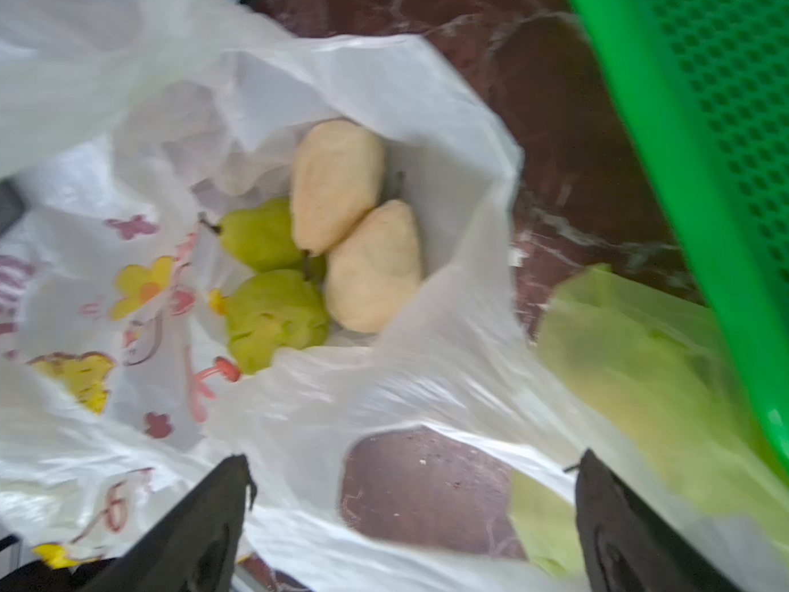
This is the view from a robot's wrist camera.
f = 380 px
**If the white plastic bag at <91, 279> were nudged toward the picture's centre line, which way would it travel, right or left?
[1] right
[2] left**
1

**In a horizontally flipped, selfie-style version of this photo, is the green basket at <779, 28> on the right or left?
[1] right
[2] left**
2

